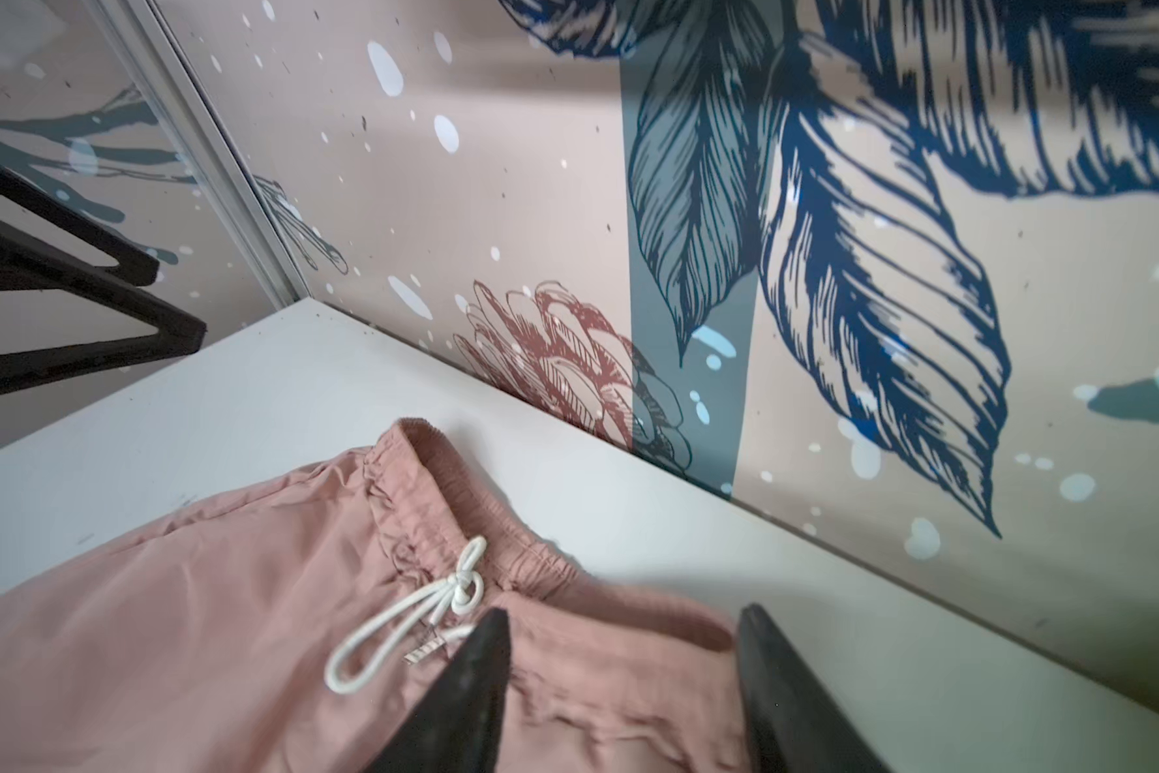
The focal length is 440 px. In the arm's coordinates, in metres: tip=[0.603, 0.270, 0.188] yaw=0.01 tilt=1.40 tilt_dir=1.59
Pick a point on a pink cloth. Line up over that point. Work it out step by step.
Pink cloth: at (167, 644)
Where the gripper would land: below the picture
Offset right in the picture ~ -0.281 m
Offset up in the picture ~ 0.077 m
Picture right, in the arm's axes = (cos(yaw), sin(yaw)) = (cos(0.01), sin(0.01)) = (1.000, 0.010)
Picture up, in the arm's axes = (-sin(yaw), cos(yaw)) = (-0.010, 1.000)
Move = offset right * picture right + offset up * picture up = -0.281 * (1.000, 0.010) + 0.077 * (-0.010, 1.000) = (-0.282, 0.074) m
Target = tip + move = (0.603, 0.270) + (-0.282, 0.074) = (0.321, 0.344) m
Length of the move = sqrt((-0.282)**2 + 0.074**2) = 0.292 m
Lined up before the move (within 0.02 m)? 0.292 >= 0.02, so no
